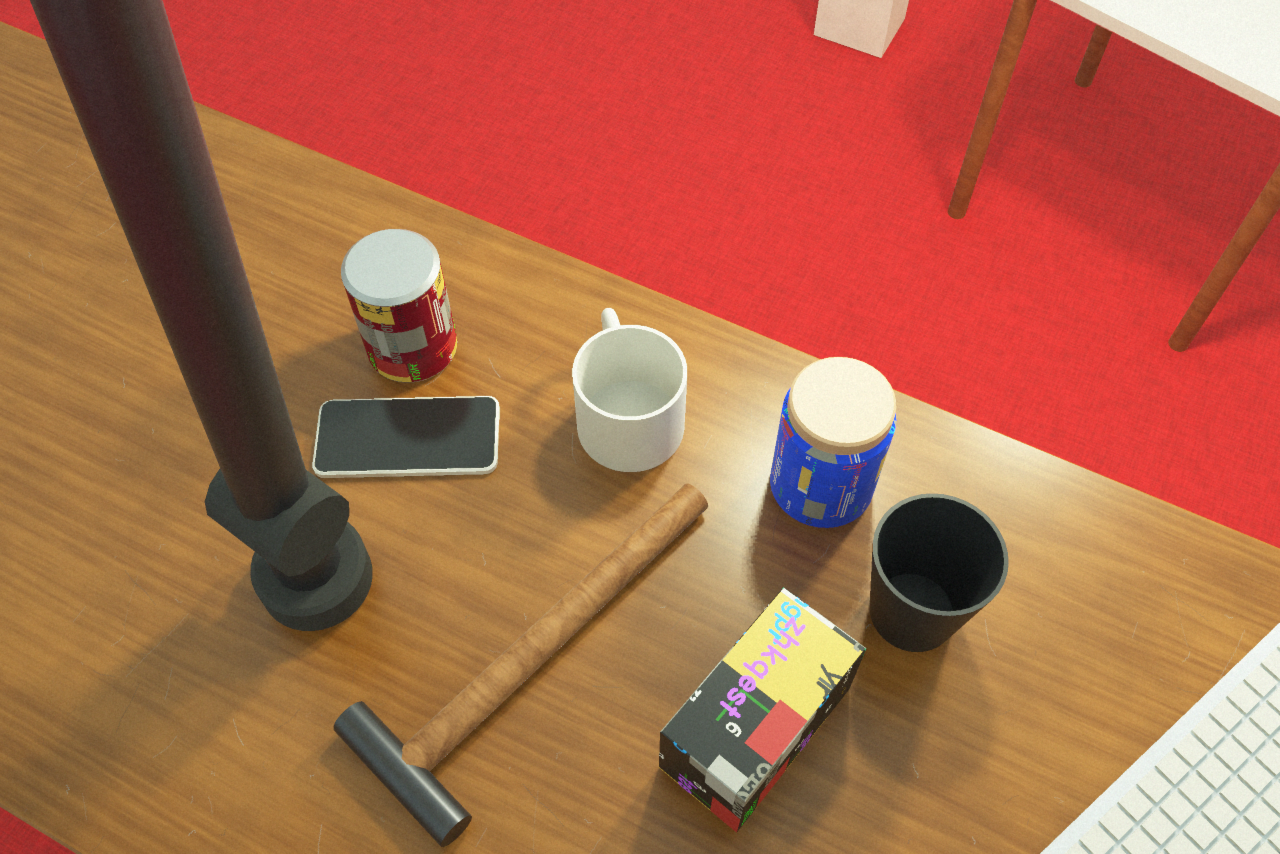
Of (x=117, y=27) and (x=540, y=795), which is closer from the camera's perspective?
(x=117, y=27)

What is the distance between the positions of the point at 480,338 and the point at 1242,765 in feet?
2.109

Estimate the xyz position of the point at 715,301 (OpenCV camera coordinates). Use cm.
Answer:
(11.2, -18.6, 181.8)

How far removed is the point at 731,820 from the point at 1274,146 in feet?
5.508

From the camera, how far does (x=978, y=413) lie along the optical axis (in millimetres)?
1715

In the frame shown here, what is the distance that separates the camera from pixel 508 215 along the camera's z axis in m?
1.906

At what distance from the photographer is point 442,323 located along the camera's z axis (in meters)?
0.958

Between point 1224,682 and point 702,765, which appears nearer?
point 702,765

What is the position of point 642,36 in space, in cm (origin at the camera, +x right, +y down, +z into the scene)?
(0.4, -67.2, 211.5)

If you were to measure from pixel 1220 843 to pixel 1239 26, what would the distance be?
1.050 metres

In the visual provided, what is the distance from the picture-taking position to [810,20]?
7.005 ft

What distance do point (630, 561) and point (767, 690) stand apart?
0.155 meters

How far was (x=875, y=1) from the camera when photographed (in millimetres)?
1996

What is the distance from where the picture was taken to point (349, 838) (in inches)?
31.83

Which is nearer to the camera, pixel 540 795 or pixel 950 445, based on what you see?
pixel 540 795

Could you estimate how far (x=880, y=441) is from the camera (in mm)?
837

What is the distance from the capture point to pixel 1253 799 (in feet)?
2.646
